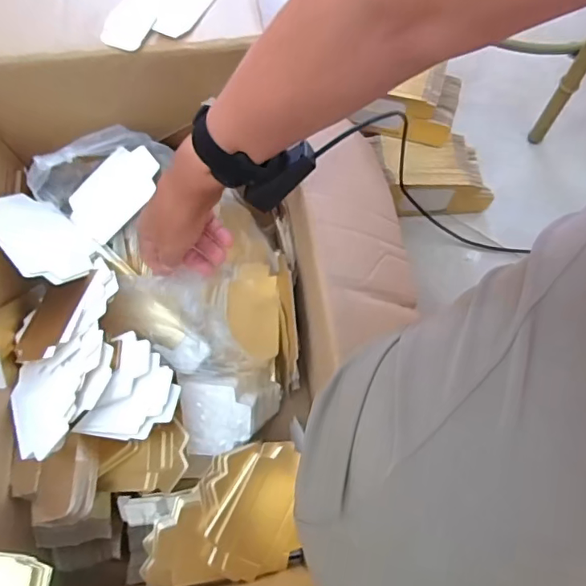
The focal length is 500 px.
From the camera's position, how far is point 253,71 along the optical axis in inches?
12.66

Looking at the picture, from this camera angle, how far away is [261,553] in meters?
0.514

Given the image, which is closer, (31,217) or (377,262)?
(377,262)

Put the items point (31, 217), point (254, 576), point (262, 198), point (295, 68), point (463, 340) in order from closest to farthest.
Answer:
1. point (463, 340)
2. point (295, 68)
3. point (262, 198)
4. point (254, 576)
5. point (31, 217)

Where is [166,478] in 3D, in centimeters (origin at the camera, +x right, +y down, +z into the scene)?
(-12.6, 18.5, 50.0)

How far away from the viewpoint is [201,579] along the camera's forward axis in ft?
1.613

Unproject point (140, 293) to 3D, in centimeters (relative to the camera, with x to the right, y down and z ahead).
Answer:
(-16.1, 0.0, 52.8)

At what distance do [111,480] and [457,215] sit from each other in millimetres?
583

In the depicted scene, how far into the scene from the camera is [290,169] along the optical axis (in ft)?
1.398

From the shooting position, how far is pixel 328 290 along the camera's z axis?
0.436 m

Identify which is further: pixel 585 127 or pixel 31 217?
pixel 585 127

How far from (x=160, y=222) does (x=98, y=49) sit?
19.9cm

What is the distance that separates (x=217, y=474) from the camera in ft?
1.633

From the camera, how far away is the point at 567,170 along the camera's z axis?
29.48 inches

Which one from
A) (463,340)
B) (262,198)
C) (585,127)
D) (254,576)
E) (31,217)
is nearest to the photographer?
(463,340)

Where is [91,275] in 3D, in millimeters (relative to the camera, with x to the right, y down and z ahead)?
(-223, -19, 554)

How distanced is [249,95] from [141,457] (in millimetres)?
371

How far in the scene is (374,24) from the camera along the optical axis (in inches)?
10.82

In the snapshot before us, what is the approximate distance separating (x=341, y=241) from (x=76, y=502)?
0.349 m

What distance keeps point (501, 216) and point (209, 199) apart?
19.54 inches

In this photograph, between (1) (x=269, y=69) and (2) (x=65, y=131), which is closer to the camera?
(1) (x=269, y=69)

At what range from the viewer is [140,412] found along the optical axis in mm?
485
